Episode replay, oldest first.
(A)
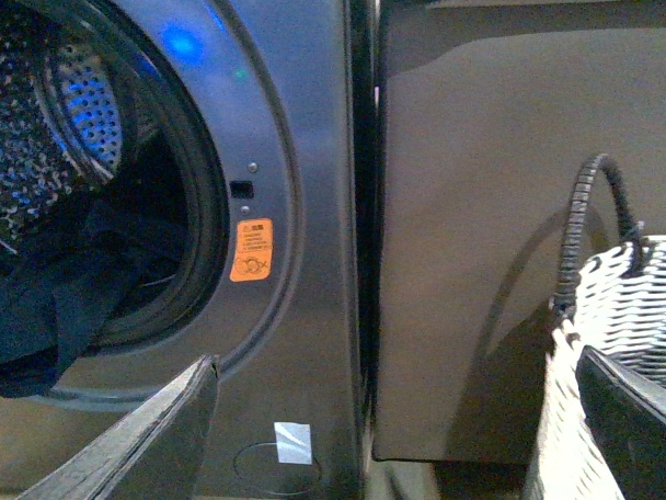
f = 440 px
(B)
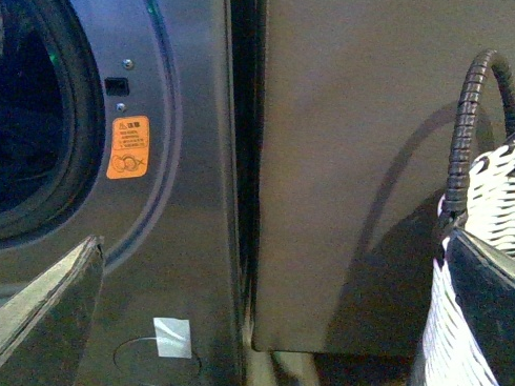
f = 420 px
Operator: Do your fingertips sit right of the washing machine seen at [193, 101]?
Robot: yes
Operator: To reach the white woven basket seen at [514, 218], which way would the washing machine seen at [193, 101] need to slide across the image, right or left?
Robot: right
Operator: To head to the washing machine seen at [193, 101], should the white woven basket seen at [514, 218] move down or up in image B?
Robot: up
